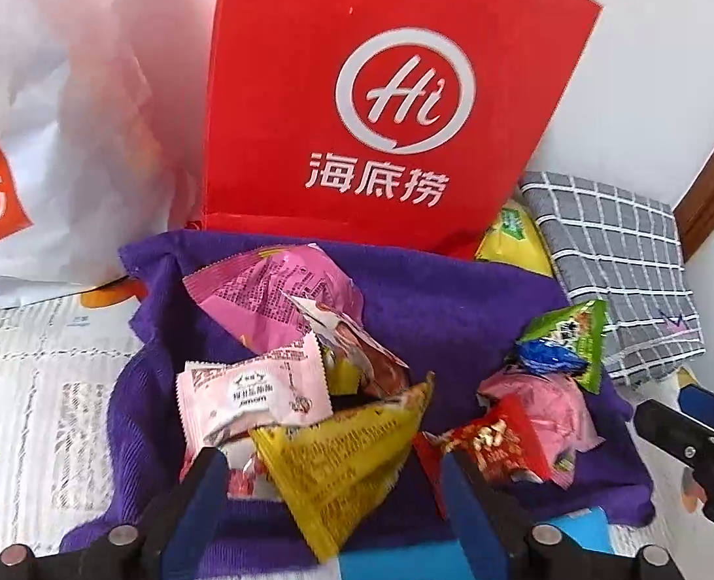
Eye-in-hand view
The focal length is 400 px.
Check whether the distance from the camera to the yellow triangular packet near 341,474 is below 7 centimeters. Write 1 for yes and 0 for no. 0
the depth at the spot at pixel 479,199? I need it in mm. 289 millimeters
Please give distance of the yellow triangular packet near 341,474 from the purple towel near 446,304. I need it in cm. 19.7 centimeters
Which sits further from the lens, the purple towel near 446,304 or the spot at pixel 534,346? the purple towel near 446,304
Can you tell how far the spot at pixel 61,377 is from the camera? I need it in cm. 19.3 centimeters
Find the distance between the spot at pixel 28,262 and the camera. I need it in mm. 187 millimeters
